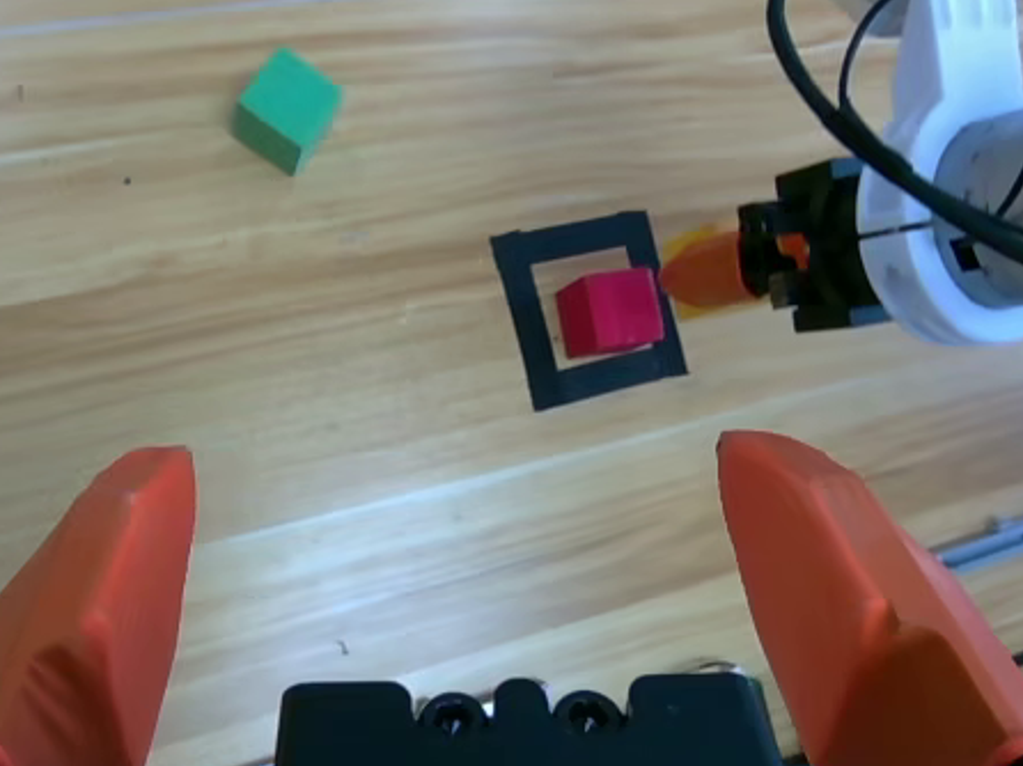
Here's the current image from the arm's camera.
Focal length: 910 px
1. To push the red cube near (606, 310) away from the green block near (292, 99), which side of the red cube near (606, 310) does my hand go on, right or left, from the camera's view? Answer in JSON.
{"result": "left"}
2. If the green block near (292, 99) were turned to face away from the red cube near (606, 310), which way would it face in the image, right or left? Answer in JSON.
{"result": "left"}
